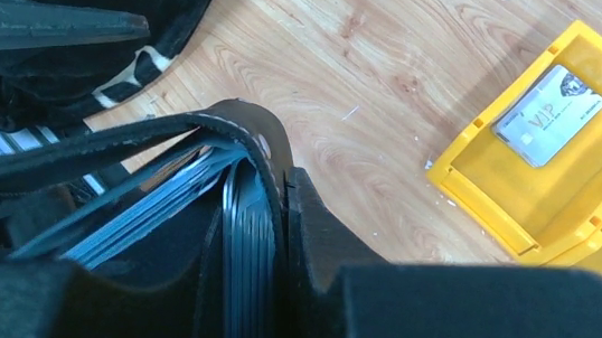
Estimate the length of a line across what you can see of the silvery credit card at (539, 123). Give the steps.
Physical size ≈ 9.1 cm
Edge pixels: (513, 150), (582, 82)
Size in pixels = √((582 − 513)² + (150 − 82)²) = 97 px
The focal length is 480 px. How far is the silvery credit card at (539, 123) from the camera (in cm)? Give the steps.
Distance from the camera = focal length × physical size / size in pixels = 480 × 9.1 / 97 = 45.0 cm
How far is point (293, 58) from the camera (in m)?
0.52
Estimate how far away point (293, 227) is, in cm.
9.8
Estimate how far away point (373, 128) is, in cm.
49.2
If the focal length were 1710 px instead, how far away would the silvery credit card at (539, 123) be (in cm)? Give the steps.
Distance from the camera = focal length × physical size / size in pixels = 1710 × 9.1 / 97 = 160.4 cm
